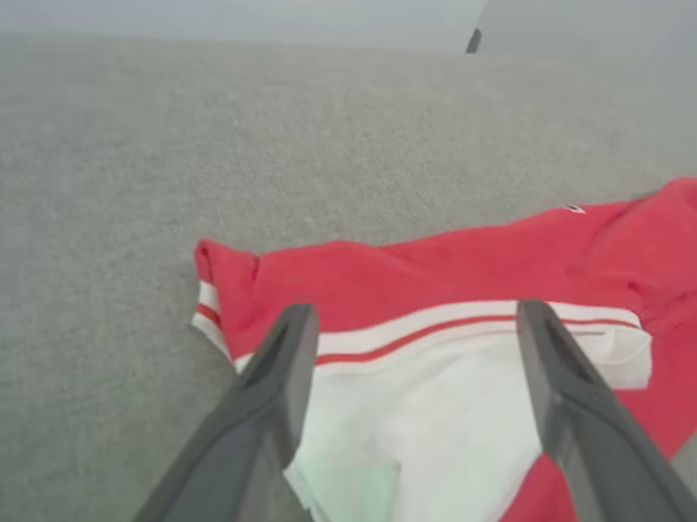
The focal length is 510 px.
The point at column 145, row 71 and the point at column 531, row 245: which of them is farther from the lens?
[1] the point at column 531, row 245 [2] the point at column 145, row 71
2
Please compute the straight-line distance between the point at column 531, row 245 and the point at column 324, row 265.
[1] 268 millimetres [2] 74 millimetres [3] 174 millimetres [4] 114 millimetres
4
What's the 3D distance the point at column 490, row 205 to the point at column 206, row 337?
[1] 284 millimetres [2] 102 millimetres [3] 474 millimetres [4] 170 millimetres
4
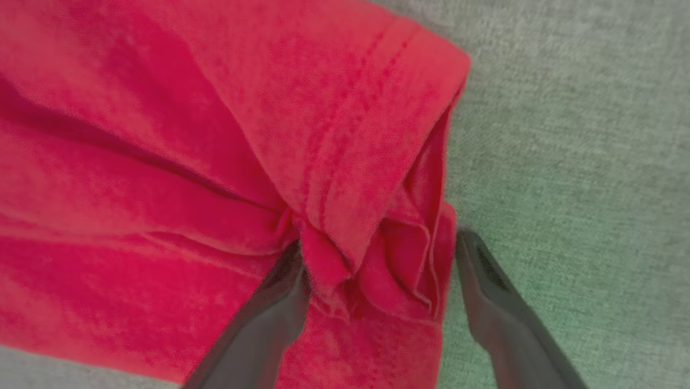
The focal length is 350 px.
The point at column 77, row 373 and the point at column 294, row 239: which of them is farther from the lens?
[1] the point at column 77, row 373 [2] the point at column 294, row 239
1
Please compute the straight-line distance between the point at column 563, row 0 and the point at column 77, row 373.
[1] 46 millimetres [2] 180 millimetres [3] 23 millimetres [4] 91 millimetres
2
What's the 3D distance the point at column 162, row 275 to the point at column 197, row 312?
14 millimetres.
